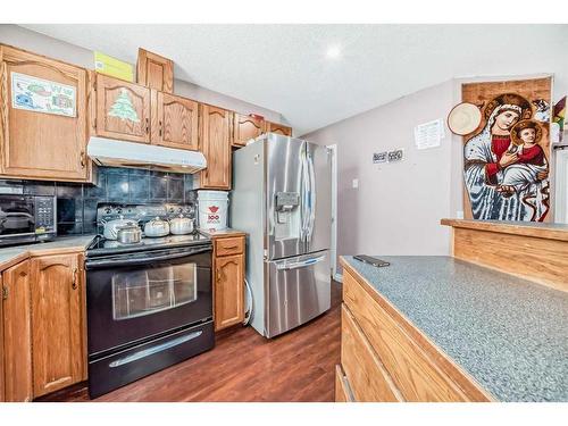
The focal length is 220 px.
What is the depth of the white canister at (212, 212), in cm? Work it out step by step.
Edges: (212, 189), (212, 230)
Physical span ≈ 39.1 cm
Span in the image = 230 − 189 = 41 px
Depth = focal length × physical span ÷ span in the image = 220 × 39.1 ÷ 41 = 209.8 cm
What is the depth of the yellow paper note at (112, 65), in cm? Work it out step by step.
Edges: (93, 60), (135, 73)
Physical span ≈ 31.6 cm
Span in the image = √((135 − 93)² + (73 − 60)²) = 44 px
Depth = focal length × physical span ÷ span in the image = 220 × 31.6 ÷ 44 = 158.0 cm
